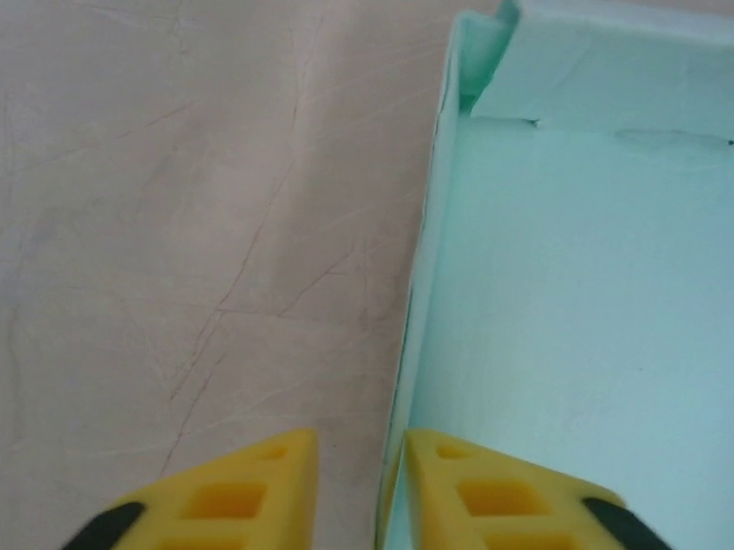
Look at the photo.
How big is the depth gap between the spot at (83, 510) and the mint-green paper box at (577, 322)? roughly 2.1 centimeters
For the spot at (710, 152) and the spot at (111, 539), how much farther from the camera is the first? roughly 5.3 centimeters
How far away does the spot at (686, 453) sit from the point where this was shot? roughly 11.0 centimeters
The spot at (646, 201) — depth? roughly 10.9 centimeters
Tell me the distance between the camera and the spot at (145, 335). roughly 12.9 centimeters
Depth to the spot at (637, 126), please. roughly 10.6 centimeters
Kindly provide the distance between the spot at (83, 510) and the mint-green paper box at (577, 322). roughly 14.7 centimeters
